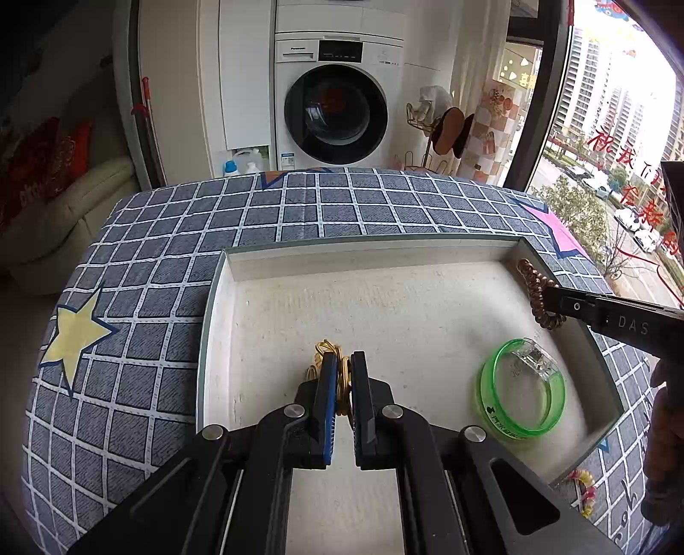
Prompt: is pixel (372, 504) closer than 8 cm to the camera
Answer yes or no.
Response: no

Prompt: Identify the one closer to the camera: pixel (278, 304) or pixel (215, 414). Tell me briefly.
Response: Looks like pixel (215, 414).

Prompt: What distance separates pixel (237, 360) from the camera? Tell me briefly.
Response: Roughly 16.3 cm.

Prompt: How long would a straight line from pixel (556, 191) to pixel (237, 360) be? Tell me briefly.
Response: Somewhere around 422.6 cm.

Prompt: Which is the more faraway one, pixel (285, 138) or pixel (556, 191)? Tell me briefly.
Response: It's pixel (556, 191).

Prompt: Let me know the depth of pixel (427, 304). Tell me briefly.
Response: Close to 20.4 cm.

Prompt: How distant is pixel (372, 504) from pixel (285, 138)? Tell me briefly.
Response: roughly 138.4 cm

